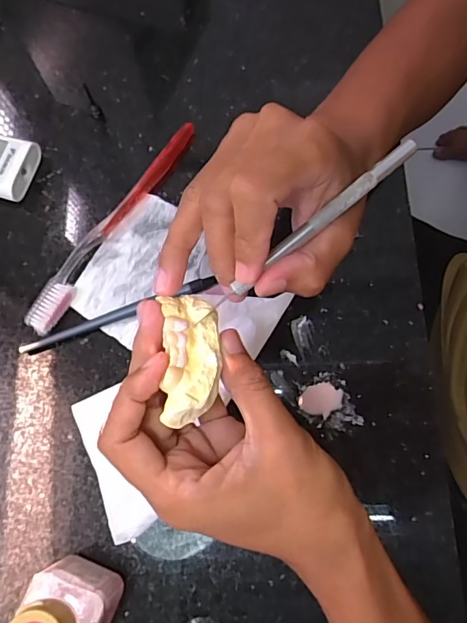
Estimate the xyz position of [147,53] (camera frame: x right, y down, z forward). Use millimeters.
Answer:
(-71, -213, 385)

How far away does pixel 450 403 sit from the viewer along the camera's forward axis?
18.90 inches

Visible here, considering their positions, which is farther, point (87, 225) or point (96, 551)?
point (87, 225)

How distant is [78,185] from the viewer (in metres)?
0.353

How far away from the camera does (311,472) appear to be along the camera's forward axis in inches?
8.11

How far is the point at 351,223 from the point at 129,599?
249 millimetres

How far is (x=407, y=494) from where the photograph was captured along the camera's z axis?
287 millimetres

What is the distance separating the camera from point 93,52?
0.388 meters

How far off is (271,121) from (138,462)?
164 mm

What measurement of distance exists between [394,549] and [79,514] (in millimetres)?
192

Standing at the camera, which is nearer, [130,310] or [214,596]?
[214,596]

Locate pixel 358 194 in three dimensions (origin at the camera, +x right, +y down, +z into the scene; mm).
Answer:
(60, -57, 226)

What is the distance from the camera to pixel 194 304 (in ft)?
0.739

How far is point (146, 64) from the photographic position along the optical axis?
384 millimetres

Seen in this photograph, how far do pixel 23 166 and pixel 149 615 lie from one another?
12.42 inches

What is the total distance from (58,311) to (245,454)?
0.175m

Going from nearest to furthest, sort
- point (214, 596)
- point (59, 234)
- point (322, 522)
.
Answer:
point (322, 522) → point (214, 596) → point (59, 234)

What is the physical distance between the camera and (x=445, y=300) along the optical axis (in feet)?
1.796

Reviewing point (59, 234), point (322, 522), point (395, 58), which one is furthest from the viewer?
point (59, 234)

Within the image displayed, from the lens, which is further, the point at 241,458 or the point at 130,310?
the point at 130,310

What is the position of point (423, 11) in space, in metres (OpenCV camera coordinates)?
(0.132, -0.207, 0.323)

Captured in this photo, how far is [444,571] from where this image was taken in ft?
0.903

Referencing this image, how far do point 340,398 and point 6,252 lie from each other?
26.0 cm
